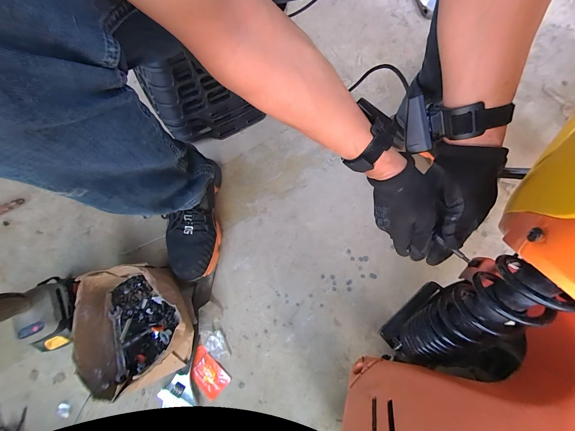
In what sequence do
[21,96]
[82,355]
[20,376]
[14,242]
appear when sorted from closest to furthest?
[21,96] → [82,355] → [20,376] → [14,242]

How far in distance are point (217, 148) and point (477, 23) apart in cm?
50.9

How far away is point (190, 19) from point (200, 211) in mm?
330

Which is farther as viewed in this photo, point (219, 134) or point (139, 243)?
point (219, 134)

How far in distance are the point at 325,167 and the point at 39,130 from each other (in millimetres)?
517

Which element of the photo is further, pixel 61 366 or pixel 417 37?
pixel 417 37

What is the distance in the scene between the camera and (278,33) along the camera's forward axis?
0.227 m

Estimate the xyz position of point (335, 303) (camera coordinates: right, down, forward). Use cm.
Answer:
(10.1, 18.7, 51.1)

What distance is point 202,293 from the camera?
496mm

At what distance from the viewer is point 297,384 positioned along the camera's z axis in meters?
0.464

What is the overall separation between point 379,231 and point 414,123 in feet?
0.961

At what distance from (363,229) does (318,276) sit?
14.9cm

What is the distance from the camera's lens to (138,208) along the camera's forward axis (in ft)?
0.952

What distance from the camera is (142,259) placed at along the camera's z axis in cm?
52.1

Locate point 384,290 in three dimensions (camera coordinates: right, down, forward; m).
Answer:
(0.209, 0.162, 0.521)

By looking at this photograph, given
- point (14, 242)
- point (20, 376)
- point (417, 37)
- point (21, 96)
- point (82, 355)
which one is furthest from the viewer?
point (417, 37)

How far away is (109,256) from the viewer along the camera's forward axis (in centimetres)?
52.1

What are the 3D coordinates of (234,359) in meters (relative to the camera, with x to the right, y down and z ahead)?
(-0.105, 0.284, 0.478)

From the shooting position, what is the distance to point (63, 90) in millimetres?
147

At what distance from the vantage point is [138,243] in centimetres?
53.6

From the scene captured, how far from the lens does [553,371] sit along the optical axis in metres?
0.173

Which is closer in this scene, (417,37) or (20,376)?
(20,376)

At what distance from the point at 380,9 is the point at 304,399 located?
41.16 inches
